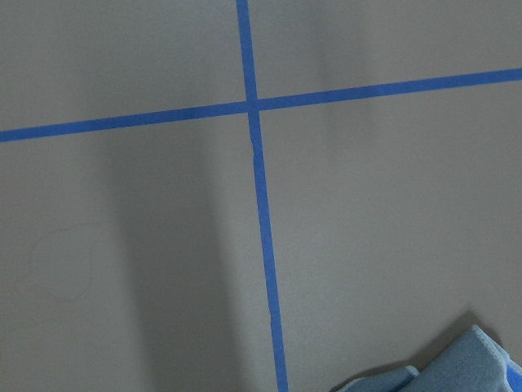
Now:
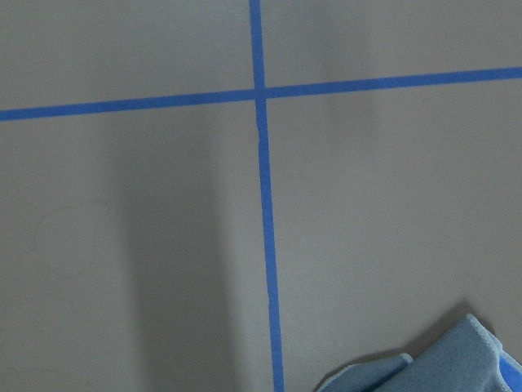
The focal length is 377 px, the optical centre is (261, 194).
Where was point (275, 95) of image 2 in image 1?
[268, 107]
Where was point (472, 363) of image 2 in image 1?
[479, 375]
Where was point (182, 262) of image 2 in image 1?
[180, 282]
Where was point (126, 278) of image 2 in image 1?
[124, 300]
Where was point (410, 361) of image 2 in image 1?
[416, 374]
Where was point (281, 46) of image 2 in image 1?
[273, 55]
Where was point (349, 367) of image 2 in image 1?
[354, 381]
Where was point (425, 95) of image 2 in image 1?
[424, 101]
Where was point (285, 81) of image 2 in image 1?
[278, 92]
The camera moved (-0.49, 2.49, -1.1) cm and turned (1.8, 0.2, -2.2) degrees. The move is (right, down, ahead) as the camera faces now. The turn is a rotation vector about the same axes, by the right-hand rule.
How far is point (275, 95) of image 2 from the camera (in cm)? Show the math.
Same point in image 1: (268, 107)
Lens distortion: small
With the camera's turn undone = (268, 107) rotated by (-1.8, -0.2, 2.2) degrees = (270, 120)
Shift in y = 120 − 95 = 25 px
Pixels from centre = 120 − 194 = -74 px
Depth = (focal length × move down − pixels from centre × move ahead) ÷ shift = (377 × 2.49 − (-74) × (-1.1)) ÷ 25 = (938.73 − 81.4) ÷ 25 = 857.33 ÷ 25 = 34.3 cm
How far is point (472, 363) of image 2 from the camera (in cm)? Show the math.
Same point in image 1: (479, 375)
Lens distortion: small
With the camera's turn undone = (479, 375) rotated by (-1.8, -0.2, 2.2) degrees = (473, 398)
Shift in y = 398 − 363 = 35 px
Pixels from centre = 398 − 194 = 204 px
Depth = (focal length × move down − pixels from centre × move ahead) ÷ shift = (377 × 2.49 − 204 × (-1.1)) ÷ 35 = (938.73 − (-224.4)) ÷ 35 = 1163.13 ÷ 35 = 33.2 cm
